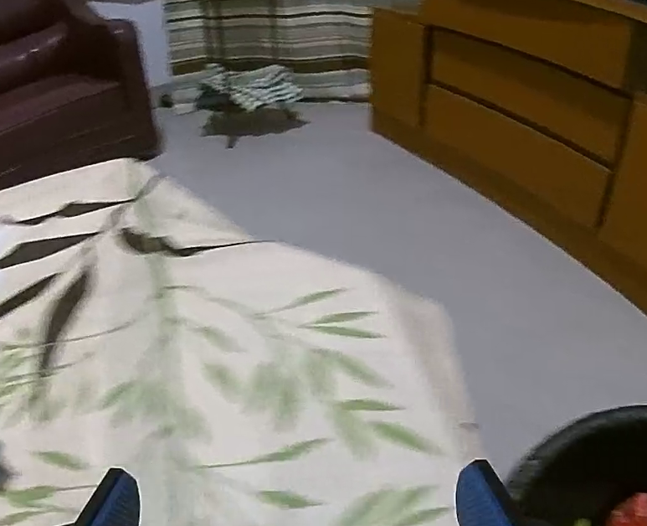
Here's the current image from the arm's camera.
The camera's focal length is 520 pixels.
i need the depth for the floral-clothed worktop at [205, 384]
Tell me briefly. Answer: Roughly 19.0 cm from the viewpoint.
Work out how far the spot at [625, 95] is from the camera's viewpoint. Tell me briefly. Answer: The depth is 95.0 cm.
What is the Euclidean distance between the floral-clothed worktop at [205, 384] and the spot at [177, 132]? Tell me briefly. Answer: 202.4 cm
I'd like the distance from the camera to the spot at [595, 442]. Tell me briefly. Answer: Roughly 29.5 cm.
What's the distance to the spot at [213, 428] from the camera position? Tell me briefly. Answer: Looks like 17.2 cm.
Is it the spot at [418, 143] or the spot at [612, 133] that's farther from the camera? Tell me briefly. Answer: Farther: the spot at [418, 143]
